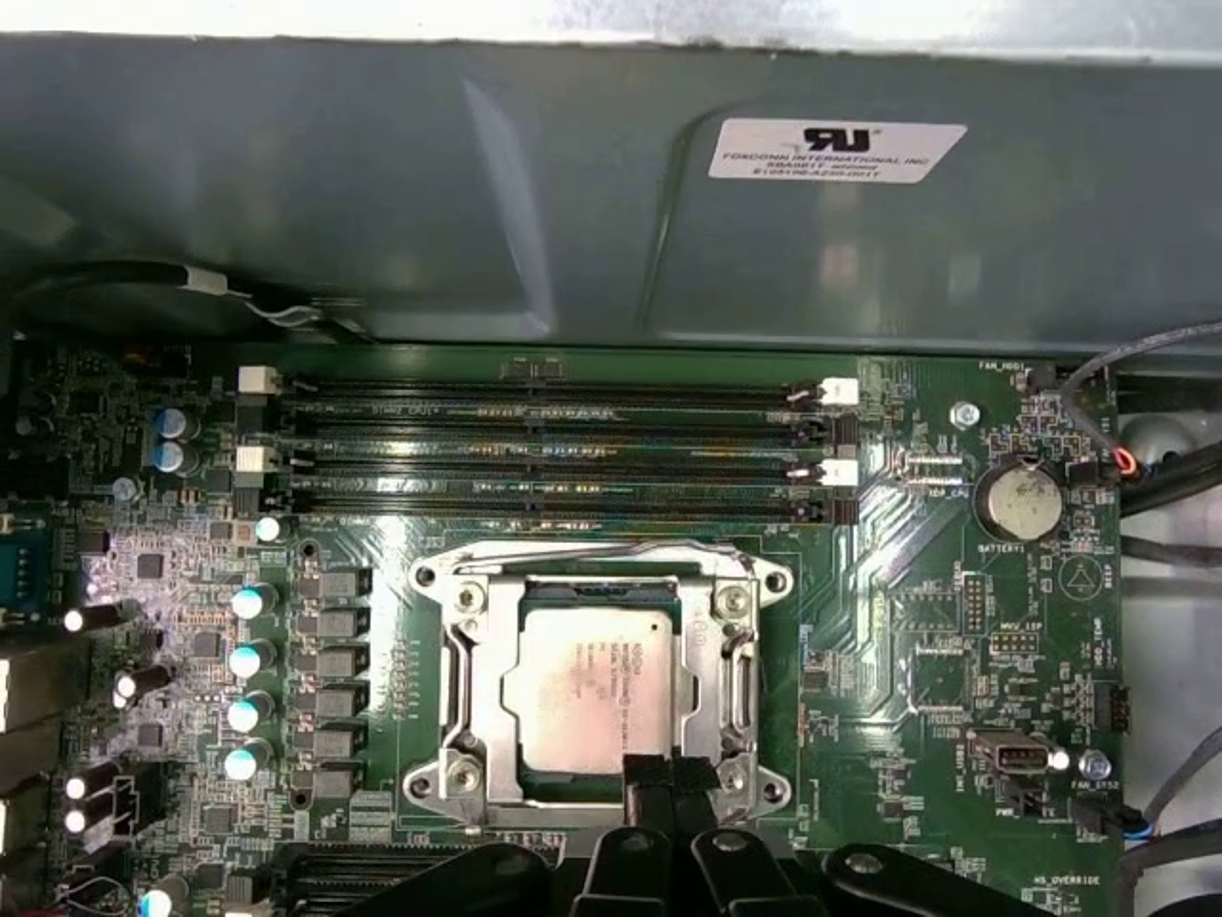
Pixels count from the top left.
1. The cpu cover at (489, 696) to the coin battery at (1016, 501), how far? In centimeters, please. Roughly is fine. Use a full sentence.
The cpu cover at (489, 696) and the coin battery at (1016, 501) are 15 centimeters apart.
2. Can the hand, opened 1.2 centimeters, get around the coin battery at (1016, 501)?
No.
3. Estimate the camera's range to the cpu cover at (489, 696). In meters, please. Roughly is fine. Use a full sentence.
The camera is separated from the cpu cover at (489, 696) by 0.20 meters.
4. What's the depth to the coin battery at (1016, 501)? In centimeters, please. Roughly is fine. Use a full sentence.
The depth of the coin battery at (1016, 501) is 20 centimeters.
